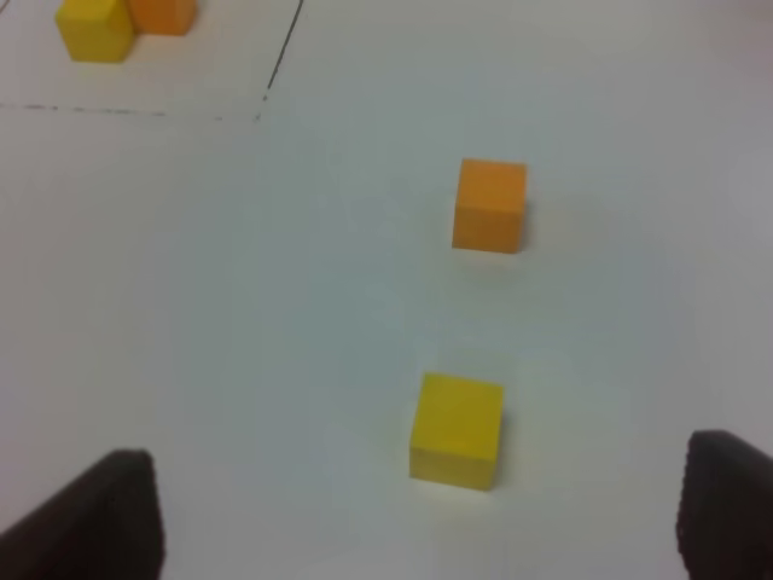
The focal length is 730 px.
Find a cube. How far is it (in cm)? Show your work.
Pixel: (454, 438)
Edges: (448, 483), (465, 378)
Apparent size = sqrt((465 - 448)**2 + (483 - 378)**2) = 106 px
Real size ~ 5.3 cm
Depth = focal length * real size / apparent size = 730 * 5.3 / 106 = 36.5 cm
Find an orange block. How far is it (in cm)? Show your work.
Pixel: (492, 186)
Edges: (486, 251), (494, 162)
Apparent size = sqrt((494 - 486)**2 + (251 - 162)**2) = 89 px
Real size ~ 5.5 cm
Depth = focal length * real size / apparent size = 730 * 5.5 / 89 = 45.1 cm
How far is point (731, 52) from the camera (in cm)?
60.8
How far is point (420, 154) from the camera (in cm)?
53.1
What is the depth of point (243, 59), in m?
0.60
